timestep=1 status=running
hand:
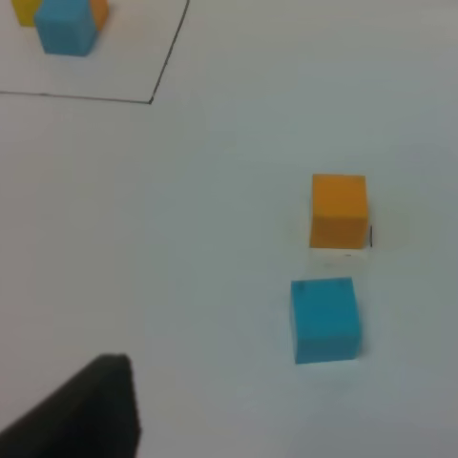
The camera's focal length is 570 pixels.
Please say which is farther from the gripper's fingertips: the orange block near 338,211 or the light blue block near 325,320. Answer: The orange block.
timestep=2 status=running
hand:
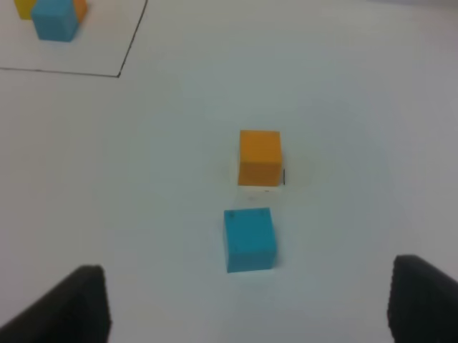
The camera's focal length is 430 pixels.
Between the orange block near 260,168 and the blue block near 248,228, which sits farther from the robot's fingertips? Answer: The orange block.
